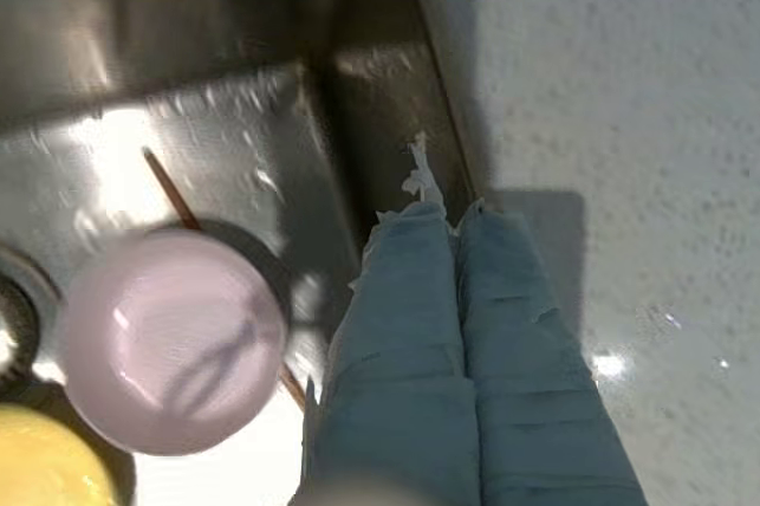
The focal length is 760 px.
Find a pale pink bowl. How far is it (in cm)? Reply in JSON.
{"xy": [174, 328], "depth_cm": 42.6}
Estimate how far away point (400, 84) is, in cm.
30.0
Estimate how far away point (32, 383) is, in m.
0.432
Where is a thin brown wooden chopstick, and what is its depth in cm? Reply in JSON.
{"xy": [158, 172], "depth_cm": 44.4}
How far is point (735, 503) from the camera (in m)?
0.264
